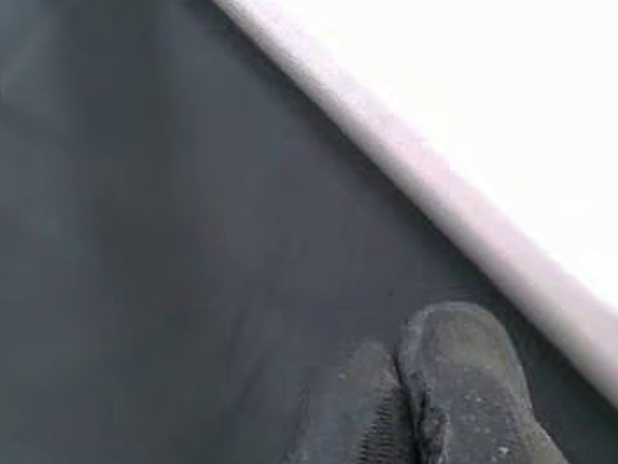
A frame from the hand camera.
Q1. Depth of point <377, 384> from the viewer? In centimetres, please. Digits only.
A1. 7.5

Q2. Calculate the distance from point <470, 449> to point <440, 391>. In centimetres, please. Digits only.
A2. 0.9

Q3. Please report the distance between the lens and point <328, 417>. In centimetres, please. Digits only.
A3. 7.2

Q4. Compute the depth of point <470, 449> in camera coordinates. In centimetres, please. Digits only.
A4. 6.3

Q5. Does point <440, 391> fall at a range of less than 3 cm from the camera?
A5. No.

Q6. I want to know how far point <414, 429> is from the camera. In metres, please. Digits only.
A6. 0.070

